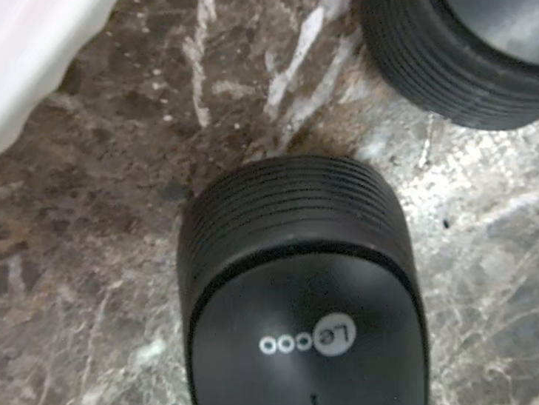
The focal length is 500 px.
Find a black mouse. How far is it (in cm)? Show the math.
Pixel: (303, 311)
Edge pixels: (185, 351), (424, 324)
Span in pixels = sqrt((424 - 185)^2 + (351 - 324)^2) = 241 px
Physical span ≈ 5.2 cm
Distance from the camera = focal length * physical span / span in pixels = 500 * 5.2 / 241 = 10.8 cm
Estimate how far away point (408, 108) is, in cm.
12.4
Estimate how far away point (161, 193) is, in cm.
12.5
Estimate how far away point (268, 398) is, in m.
0.110
